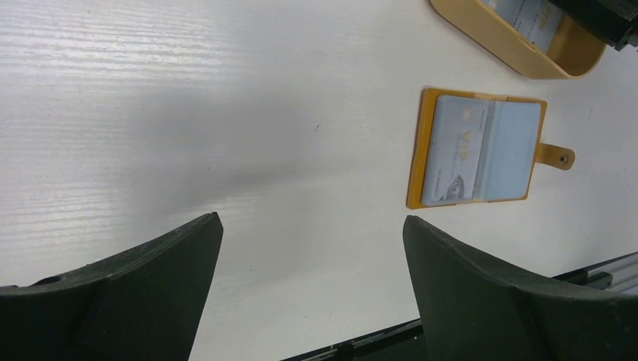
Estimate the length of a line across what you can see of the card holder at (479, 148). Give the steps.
Physical span ≈ 9.9 cm
Edges: (488, 201), (500, 96)
Span in the image = √((500 − 488)² + (201 − 96)²) = 106 px
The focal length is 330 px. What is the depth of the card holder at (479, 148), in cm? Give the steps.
Distance from the camera = focal length × physical span / span in the image = 330 × 9.9 / 106 = 30.8 cm
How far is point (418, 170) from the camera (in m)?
0.277
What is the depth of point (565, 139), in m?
0.364
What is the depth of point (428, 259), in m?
0.113
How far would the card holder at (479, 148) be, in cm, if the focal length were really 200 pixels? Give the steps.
Distance from the camera = focal length × physical span / span in the image = 200 × 9.9 / 106 = 18.7 cm
